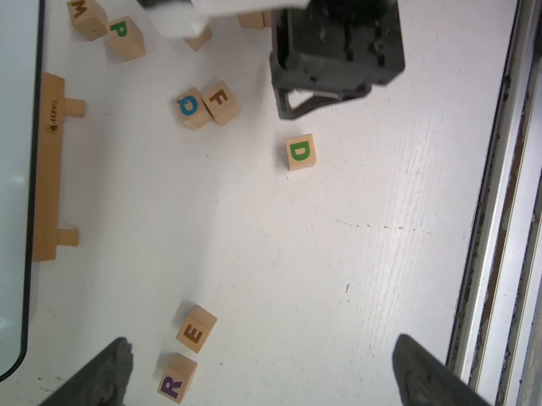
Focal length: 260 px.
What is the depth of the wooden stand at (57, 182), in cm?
27.3
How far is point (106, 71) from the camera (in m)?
0.338
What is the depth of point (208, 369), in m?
0.317
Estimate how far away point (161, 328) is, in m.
0.325
